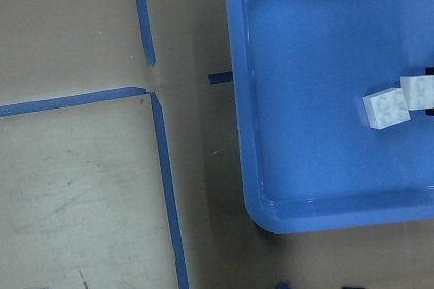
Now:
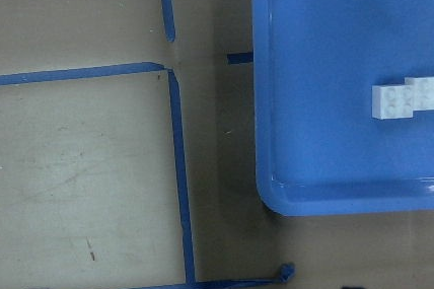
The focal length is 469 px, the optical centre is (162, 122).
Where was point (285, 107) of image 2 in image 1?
[270, 124]
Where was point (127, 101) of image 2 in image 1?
[111, 128]
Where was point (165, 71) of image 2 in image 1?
[148, 95]
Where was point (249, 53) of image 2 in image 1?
[230, 72]
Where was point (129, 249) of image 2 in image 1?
[122, 277]
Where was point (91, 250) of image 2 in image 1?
[84, 280]
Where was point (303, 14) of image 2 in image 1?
[281, 31]
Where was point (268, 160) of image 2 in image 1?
[255, 179]
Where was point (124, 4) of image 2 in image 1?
[103, 32]
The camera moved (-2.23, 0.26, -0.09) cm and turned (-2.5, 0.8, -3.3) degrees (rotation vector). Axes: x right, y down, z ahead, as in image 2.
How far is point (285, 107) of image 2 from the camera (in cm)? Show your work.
In image 1: (270, 124)
Lens distortion: small
With the camera's turn undone = (270, 124) rotated by (2.5, -0.8, 3.3) degrees = (263, 110)
Shift in x = 263 - 285 = -22 px
Pixels from centre = 263 - 162 = 101 px
Depth = (focal length * move right - pixels from centre * move ahead) / shift = (469 * (-2.23) - 101 * (-0.09)) / (-22) = (-1045.87 - (-9.09)) / (-22) = -1036.78 / (-22) = 47.1 cm
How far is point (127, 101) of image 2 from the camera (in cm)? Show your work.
In image 1: (111, 128)
Lens distortion: small
With the camera's turn undone = (111, 128) rotated by (2.5, -0.8, 3.3) degrees = (105, 104)
Shift in x = 105 - 127 = -22 px
Pixels from centre = 105 - 162 = -57 px
Depth = (focal length * move right - pixels from centre * move ahead) / shift = (469 * (-2.23) - (-57) * (-0.09)) / (-22) = (-1045.87 - 5.13) / (-22) = -1051 / (-22) = 47.8 cm
